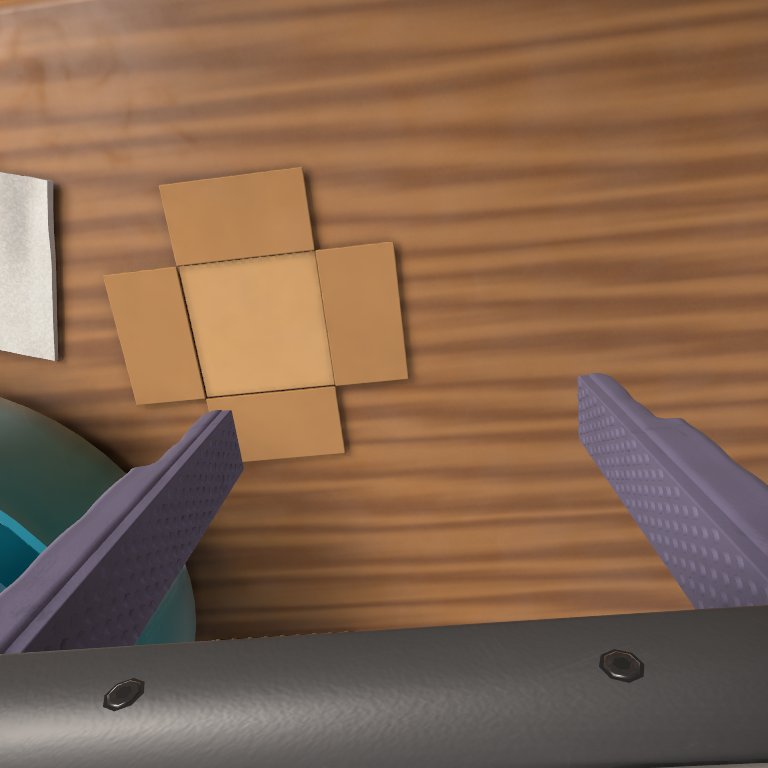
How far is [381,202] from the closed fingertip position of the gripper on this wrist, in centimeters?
23.6

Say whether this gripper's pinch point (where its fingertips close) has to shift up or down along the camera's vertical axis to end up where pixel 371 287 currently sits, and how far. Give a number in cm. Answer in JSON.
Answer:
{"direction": "up", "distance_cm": 8.2}

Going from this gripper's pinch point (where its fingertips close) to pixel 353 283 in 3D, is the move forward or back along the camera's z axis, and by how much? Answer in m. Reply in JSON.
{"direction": "forward", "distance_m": 0.203}

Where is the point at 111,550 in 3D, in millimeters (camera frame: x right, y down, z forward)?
(-59, 36, 126)

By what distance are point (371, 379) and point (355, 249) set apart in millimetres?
95

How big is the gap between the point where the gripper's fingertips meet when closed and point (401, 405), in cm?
23.6

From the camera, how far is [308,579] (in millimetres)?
496

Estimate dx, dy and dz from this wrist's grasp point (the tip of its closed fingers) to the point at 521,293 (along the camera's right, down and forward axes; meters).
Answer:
(0.090, -0.078, 0.205)

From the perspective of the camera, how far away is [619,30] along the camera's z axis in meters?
0.36

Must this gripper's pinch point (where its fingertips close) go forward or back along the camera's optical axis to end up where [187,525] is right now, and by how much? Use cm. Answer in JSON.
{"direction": "back", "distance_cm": 4.4}

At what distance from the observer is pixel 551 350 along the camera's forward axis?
0.42 meters

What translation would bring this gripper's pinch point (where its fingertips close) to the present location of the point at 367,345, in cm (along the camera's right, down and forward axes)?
(-1.9, -4.2, 21.7)

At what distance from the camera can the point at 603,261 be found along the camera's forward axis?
404 millimetres

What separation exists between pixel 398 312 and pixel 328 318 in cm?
5.1

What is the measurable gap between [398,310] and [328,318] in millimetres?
51

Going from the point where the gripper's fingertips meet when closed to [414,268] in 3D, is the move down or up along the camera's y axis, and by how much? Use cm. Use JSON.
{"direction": "up", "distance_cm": 9.6}

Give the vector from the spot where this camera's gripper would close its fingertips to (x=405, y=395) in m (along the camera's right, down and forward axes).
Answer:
(0.009, -0.006, 0.233)

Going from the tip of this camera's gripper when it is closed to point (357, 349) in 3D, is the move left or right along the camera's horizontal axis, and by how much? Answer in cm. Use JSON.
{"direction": "left", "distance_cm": 2.6}

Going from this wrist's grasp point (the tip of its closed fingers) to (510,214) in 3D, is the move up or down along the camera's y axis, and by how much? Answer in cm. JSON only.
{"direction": "up", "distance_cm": 13.0}

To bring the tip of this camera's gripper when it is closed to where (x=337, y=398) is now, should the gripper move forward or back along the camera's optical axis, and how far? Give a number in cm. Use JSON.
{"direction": "forward", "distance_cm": 23.2}
